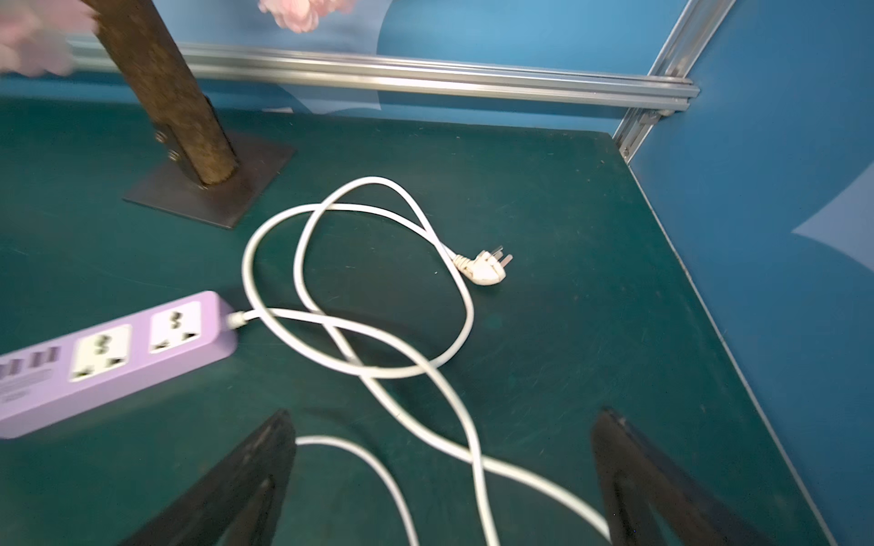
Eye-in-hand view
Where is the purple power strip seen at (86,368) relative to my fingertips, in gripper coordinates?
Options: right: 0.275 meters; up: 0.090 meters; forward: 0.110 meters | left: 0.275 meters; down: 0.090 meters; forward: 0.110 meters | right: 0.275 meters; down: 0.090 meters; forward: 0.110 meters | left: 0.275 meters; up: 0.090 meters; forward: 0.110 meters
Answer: left: 0.275 meters; down: 0.090 meters; forward: 0.110 meters
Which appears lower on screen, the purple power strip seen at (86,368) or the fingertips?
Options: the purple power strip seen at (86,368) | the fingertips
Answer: the fingertips
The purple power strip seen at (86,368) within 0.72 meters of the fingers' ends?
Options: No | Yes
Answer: Yes
